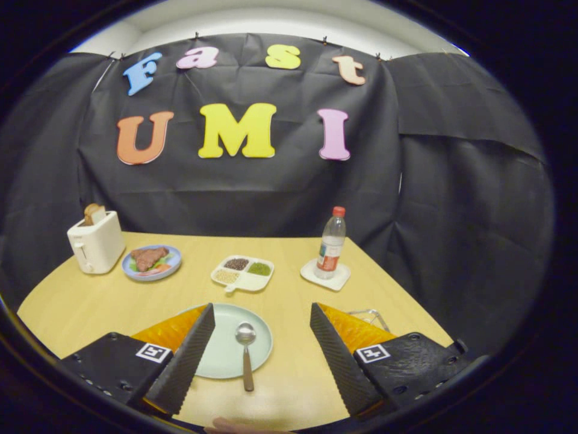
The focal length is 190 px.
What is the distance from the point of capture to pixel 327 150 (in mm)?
890

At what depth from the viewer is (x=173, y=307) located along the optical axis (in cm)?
33.6

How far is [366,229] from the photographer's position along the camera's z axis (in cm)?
101.2

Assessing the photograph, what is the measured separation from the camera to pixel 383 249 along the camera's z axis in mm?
1036

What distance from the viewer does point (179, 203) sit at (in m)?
0.802

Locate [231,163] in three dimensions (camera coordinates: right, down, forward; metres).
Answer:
(-0.255, -0.279, 0.822)

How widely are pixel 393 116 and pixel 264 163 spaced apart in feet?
2.619

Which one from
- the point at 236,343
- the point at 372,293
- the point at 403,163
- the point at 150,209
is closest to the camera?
the point at 236,343

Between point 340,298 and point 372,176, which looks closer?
point 340,298

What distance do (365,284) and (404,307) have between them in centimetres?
15.4

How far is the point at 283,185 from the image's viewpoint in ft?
2.967

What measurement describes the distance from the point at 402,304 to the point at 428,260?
533 mm

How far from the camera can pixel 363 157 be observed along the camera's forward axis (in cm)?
92.0

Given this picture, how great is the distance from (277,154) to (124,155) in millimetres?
761

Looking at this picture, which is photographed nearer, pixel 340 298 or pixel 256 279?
pixel 340 298

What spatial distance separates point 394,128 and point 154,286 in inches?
51.19

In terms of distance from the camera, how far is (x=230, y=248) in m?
0.688

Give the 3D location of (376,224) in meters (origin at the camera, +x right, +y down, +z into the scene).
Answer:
(0.488, 0.045, 1.000)

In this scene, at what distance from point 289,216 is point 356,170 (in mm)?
446

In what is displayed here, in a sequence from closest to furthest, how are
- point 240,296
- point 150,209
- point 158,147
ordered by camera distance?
1. point 240,296
2. point 158,147
3. point 150,209

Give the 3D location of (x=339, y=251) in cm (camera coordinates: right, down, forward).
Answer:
(13.3, 10.1, 49.3)

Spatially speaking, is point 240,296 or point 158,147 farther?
point 158,147

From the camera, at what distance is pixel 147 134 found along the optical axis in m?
0.645
